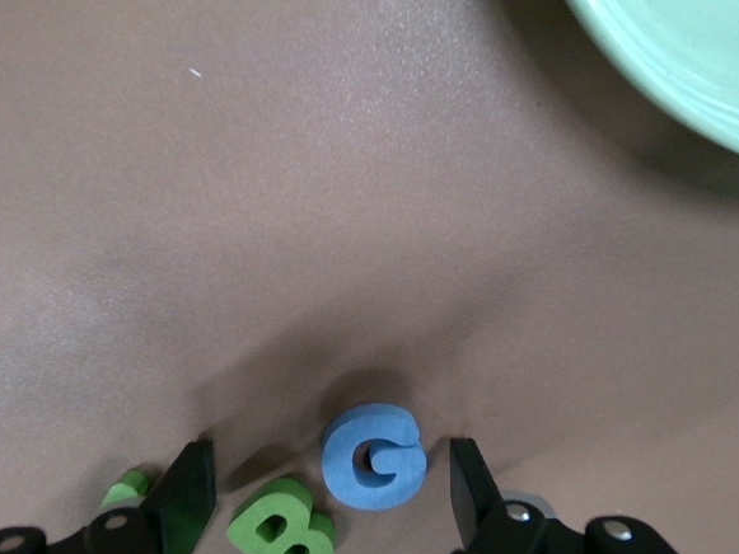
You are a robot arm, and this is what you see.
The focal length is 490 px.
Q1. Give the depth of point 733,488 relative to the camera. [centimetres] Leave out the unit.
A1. 16

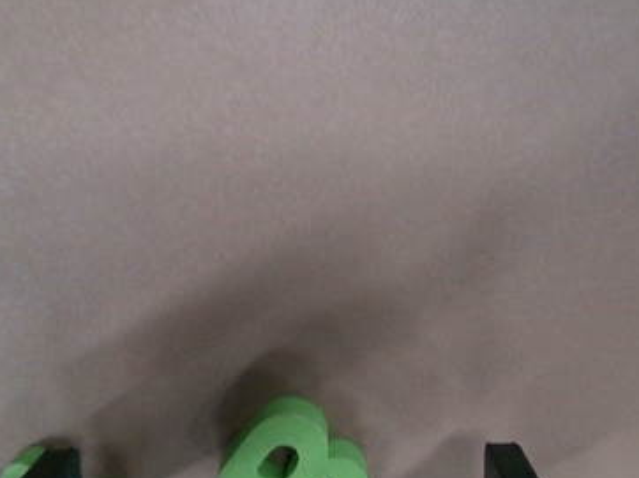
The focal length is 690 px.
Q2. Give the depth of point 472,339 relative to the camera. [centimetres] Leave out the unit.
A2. 15

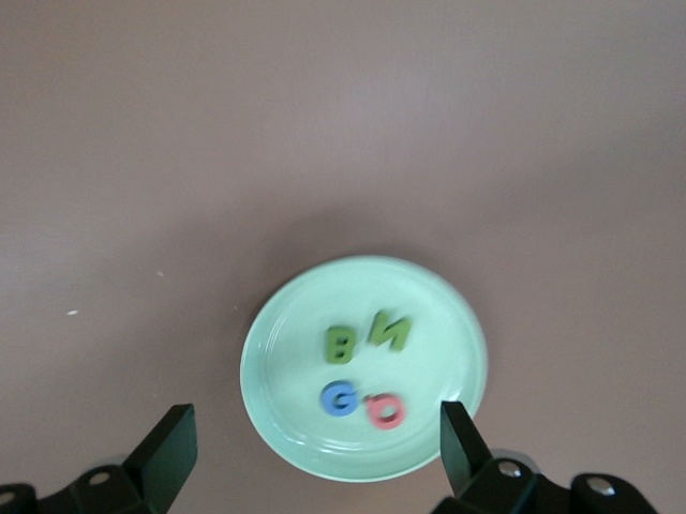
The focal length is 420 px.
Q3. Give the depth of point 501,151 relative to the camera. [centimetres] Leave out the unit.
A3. 32

